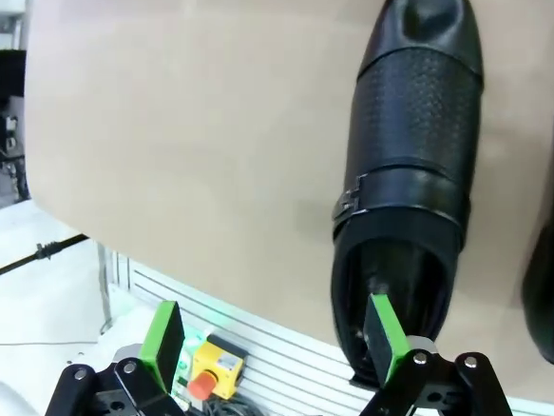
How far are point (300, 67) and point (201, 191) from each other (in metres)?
0.15

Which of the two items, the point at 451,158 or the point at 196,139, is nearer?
the point at 451,158

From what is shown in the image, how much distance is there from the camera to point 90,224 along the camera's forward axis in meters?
0.41

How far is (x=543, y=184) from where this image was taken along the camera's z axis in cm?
20.0

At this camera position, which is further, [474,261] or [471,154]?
[474,261]

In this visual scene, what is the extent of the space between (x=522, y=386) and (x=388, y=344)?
0.27 metres

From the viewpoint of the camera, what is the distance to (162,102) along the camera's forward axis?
0.31 metres

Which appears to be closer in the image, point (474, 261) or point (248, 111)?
point (474, 261)

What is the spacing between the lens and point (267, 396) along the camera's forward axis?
0.56 m

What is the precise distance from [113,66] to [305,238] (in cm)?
27.1

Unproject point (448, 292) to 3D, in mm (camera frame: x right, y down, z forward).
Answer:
(89, 44, 162)

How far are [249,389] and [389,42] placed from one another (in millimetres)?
590

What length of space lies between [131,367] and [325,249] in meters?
0.21

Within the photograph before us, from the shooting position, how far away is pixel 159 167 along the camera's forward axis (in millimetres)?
332

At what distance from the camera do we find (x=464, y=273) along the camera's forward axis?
0.796 feet

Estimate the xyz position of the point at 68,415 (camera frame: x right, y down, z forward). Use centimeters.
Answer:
(-5.7, 5.7, 7.0)

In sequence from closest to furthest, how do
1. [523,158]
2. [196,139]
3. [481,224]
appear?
[523,158]
[481,224]
[196,139]

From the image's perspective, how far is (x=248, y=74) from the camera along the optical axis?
10.59 inches

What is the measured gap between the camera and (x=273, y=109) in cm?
26.9

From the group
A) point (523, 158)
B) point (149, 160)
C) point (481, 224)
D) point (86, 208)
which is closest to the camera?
point (523, 158)

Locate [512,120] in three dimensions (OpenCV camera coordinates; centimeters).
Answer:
(16.7, -6.2, 19.9)

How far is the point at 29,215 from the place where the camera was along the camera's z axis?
1.42 meters

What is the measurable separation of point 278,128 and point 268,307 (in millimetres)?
170
